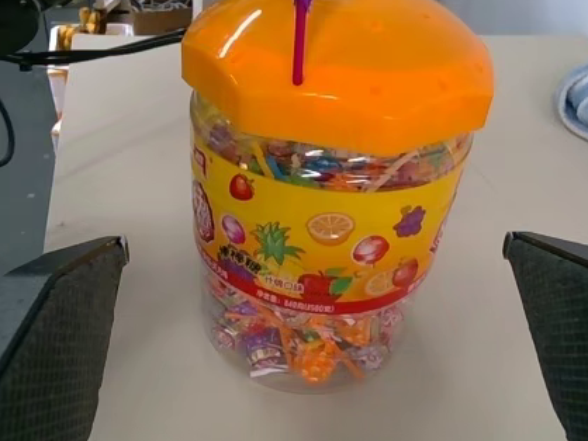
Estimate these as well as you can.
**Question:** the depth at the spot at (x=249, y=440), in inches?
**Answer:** 12.2 inches

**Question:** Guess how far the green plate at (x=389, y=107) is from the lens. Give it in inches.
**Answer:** The camera can't see the green plate from here.

